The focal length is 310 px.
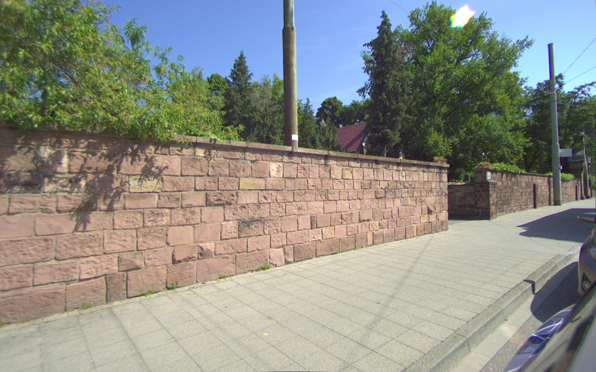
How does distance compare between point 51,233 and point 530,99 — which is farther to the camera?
point 530,99

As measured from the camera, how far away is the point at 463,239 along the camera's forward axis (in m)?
7.56

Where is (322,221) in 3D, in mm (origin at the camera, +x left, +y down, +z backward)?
(-528, 702, -5806)

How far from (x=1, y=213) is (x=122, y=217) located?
1.04 m

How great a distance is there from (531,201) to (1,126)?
21.1 m

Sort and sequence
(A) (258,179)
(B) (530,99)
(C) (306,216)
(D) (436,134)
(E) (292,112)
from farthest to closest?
(B) (530,99) → (D) (436,134) → (E) (292,112) → (C) (306,216) → (A) (258,179)

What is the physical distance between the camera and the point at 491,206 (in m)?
12.4

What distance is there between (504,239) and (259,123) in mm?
19724

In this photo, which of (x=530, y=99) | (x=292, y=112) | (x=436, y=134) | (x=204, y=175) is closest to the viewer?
(x=204, y=175)

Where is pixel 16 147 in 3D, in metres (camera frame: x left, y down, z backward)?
(2.72, -0.33, -3.02)

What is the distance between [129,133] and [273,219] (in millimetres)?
2413

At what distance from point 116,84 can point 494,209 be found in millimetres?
13876

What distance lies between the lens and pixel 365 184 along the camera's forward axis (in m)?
6.68

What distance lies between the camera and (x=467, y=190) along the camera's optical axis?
44.4 feet

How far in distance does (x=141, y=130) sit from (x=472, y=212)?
45.4 ft

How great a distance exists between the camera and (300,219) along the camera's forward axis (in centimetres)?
543

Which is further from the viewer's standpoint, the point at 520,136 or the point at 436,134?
the point at 520,136

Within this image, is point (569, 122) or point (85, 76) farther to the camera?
point (569, 122)

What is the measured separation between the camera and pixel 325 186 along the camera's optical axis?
5860mm

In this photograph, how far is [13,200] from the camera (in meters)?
3.00

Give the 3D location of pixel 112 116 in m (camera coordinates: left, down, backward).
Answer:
(2.05, -0.72, -3.48)

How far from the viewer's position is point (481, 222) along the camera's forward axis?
1166 centimetres

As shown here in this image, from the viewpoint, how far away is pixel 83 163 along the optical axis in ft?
11.1
